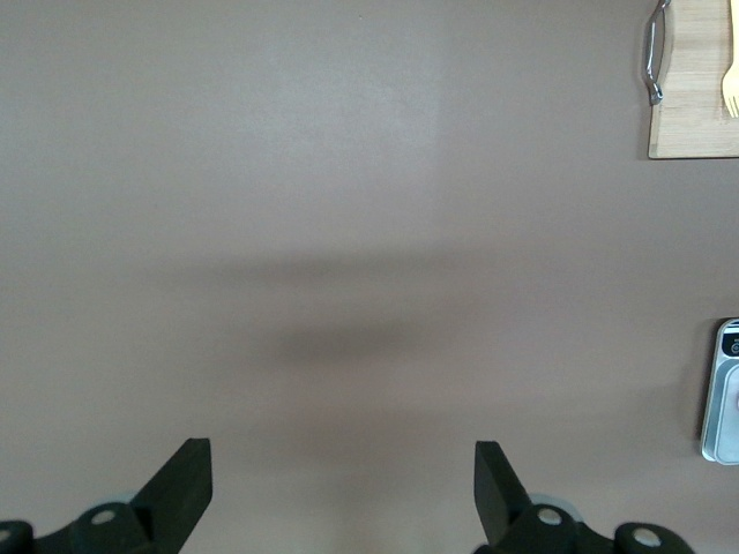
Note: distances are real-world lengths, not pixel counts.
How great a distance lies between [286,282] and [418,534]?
39.7cm

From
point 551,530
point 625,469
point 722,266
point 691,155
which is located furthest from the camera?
point 625,469

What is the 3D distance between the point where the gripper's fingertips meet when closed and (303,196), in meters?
0.380

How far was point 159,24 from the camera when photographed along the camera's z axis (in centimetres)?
45.4

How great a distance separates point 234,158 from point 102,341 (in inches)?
10.53

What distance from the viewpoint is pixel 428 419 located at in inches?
22.67

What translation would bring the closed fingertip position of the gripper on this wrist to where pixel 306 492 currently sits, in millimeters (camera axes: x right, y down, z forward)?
(-77, 215, 423)

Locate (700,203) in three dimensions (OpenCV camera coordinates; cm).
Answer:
(39.6, -9.5, 53.6)

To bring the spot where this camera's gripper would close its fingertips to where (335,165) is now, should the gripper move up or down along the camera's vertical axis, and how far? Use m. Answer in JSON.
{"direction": "up", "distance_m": 0.192}

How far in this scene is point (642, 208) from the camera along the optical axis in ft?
1.747

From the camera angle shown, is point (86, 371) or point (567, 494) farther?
point (567, 494)

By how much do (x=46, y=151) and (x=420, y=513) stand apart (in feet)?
2.063

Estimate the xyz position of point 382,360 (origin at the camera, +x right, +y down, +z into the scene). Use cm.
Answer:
(1.2, 9.7, 55.3)

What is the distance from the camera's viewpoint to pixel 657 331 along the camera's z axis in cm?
57.1

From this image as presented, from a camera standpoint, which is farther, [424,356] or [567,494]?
[567,494]

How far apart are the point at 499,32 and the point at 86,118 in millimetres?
450

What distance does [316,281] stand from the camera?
20.68 inches

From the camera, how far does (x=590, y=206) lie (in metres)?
0.528

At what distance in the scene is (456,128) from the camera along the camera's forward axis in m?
0.497

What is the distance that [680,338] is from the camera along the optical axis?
0.575 meters

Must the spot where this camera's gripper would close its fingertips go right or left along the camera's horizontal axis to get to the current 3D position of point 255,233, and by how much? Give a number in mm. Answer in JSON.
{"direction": "left", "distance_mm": 123}

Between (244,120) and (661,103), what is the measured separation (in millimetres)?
465

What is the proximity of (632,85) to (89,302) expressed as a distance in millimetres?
666

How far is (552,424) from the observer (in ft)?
1.936

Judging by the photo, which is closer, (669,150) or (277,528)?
(669,150)

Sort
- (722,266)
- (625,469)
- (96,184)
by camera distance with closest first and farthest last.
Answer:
(96,184), (722,266), (625,469)

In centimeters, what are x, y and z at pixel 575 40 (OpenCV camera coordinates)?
(22.1, -26.4, 48.5)
